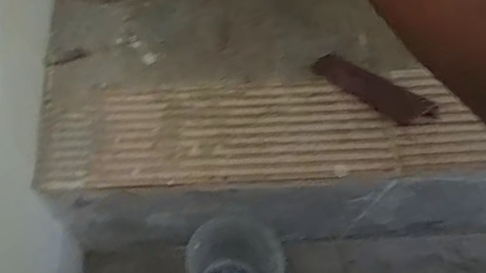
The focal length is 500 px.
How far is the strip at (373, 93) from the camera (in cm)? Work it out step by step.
Endpoints: (315, 61), (434, 118)
Physical size ≈ 12.3 cm
Size in pixels = √((434 - 315)² + (118 - 61)²) = 132 px
Distance = focal length × physical size / size in pixels = 500 × 12.3 / 132 = 46.6 cm
